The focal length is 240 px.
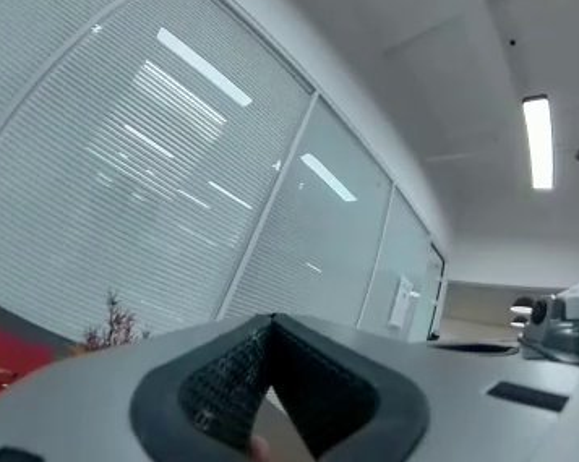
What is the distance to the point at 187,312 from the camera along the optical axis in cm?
99.6

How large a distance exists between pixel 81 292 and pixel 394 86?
9.916 ft

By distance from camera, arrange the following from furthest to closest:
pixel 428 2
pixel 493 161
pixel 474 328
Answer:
pixel 474 328 → pixel 493 161 → pixel 428 2

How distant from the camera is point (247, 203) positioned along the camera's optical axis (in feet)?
3.817

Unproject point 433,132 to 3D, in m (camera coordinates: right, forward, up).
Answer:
(1.932, 2.841, 1.255)

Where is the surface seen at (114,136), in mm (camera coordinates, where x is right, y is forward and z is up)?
(-668, 757, 346)

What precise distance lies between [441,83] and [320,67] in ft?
5.768

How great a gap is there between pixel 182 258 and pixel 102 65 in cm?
87.0

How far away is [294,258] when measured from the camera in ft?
4.494

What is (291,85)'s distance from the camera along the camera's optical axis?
4.332 ft

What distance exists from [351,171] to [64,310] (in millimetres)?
1771

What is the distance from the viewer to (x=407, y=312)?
8.133 ft

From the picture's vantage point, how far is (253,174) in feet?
3.876

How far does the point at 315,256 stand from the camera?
1482 mm

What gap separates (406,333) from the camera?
2.510 metres

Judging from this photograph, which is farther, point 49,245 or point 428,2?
point 428,2

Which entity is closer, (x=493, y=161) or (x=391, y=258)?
(x=391, y=258)

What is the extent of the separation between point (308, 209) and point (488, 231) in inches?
139.93

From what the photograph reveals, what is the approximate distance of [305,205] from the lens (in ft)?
4.630

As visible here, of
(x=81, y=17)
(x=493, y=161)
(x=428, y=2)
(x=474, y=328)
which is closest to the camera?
(x=81, y=17)

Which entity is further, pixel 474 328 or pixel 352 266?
pixel 474 328

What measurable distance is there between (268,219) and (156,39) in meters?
1.022

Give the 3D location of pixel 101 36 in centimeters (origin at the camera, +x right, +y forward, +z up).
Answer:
(-76.9, 64.5, 78.0)
